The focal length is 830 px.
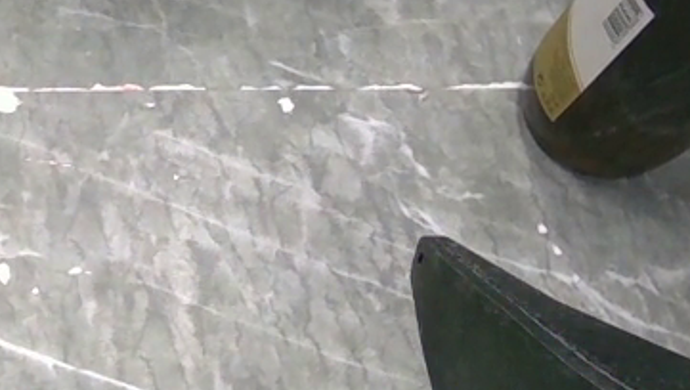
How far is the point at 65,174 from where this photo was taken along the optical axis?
34.0 centimetres

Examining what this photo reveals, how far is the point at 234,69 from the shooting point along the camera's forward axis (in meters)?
0.375

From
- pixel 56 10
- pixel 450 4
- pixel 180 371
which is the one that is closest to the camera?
pixel 180 371

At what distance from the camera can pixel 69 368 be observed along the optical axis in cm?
31.3

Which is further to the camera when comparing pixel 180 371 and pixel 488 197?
pixel 488 197

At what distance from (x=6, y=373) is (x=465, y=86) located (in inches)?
9.31

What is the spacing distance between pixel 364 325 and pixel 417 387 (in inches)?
1.21

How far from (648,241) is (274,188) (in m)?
0.162

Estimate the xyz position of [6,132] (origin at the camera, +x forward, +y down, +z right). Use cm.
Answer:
(34.1, -2.7, -14.7)

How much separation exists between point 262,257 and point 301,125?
0.064 m

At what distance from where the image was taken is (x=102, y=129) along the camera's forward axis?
0.351 meters

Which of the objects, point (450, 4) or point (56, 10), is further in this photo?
point (450, 4)

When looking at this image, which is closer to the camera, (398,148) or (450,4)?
(398,148)

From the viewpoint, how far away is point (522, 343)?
0.105 m

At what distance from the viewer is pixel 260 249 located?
34.6 cm

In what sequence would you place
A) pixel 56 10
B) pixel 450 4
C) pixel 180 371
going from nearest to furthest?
pixel 180 371, pixel 56 10, pixel 450 4

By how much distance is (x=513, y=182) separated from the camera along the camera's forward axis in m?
0.381

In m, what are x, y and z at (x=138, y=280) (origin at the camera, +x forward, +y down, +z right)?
(0.331, 0.035, -0.084)

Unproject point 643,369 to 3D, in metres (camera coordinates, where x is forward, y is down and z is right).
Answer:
(0.093, 0.018, 0.030)

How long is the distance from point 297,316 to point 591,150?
0.141m

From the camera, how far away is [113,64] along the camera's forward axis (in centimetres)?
36.4

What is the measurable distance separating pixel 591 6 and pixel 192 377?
207 millimetres

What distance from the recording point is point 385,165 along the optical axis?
372 mm
